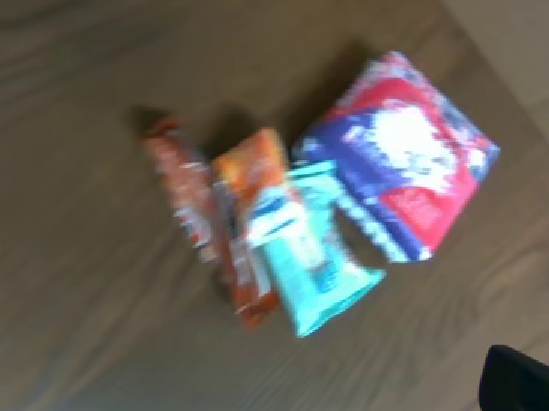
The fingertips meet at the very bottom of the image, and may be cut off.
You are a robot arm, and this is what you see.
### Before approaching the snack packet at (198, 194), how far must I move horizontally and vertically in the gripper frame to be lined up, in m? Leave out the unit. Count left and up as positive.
[0.020, -0.066]

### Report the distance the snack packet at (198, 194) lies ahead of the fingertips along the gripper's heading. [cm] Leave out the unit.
28.0

